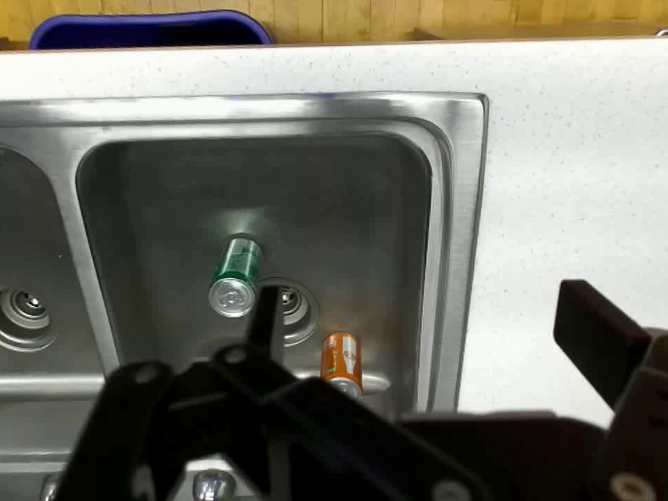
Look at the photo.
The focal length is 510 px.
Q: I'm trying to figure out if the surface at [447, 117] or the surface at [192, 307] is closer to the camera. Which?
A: The surface at [447, 117].
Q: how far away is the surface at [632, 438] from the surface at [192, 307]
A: 26.1in.
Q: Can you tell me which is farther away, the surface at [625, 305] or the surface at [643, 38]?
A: The surface at [625, 305].
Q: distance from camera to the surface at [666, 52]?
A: 17.6in.
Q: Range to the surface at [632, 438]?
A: 3.3in.
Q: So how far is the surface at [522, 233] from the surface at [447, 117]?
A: 5.9in.
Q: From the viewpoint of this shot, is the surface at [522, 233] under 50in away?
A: Yes.
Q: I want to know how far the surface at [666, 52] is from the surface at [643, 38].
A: 0.9in.
